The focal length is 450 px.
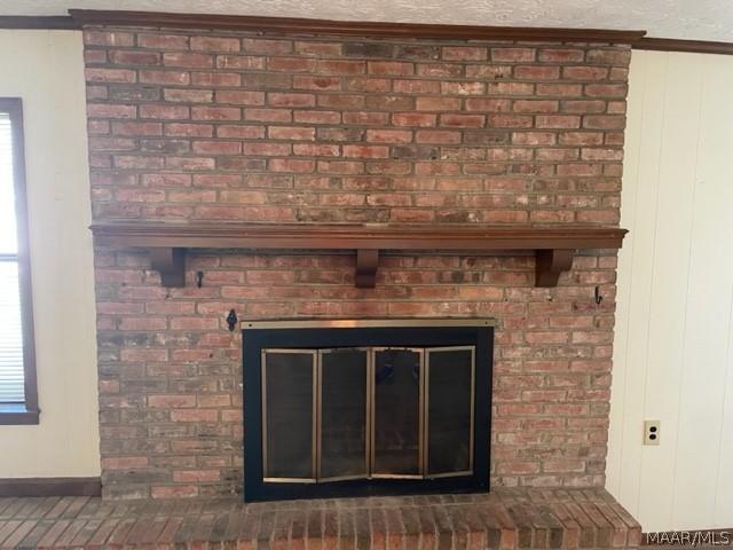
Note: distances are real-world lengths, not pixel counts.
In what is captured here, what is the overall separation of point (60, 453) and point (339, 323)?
139 cm

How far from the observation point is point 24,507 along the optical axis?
6.34 ft

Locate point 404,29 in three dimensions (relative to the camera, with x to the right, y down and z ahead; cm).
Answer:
(16, -102, 186)

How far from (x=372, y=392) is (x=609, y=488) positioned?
1325 millimetres

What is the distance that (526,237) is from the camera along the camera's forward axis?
1.85 metres

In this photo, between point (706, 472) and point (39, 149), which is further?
point (706, 472)

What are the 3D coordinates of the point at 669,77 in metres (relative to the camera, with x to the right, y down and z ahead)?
(1.43, -0.93, 2.10)

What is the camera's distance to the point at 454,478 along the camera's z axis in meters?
2.04

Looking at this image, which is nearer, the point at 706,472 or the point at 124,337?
the point at 124,337

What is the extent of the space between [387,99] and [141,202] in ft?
3.70

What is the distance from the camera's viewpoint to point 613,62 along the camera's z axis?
6.47 feet

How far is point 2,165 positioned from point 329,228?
148 cm

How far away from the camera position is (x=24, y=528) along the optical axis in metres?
1.80

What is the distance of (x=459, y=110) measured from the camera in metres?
1.94

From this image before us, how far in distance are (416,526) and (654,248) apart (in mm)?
1694

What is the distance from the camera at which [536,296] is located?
80.4 inches

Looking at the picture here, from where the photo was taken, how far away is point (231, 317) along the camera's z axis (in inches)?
76.5

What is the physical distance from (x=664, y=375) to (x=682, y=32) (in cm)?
159

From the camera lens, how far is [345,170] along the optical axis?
1924 millimetres

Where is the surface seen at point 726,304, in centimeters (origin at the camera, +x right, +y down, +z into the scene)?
(179, 15, 222)
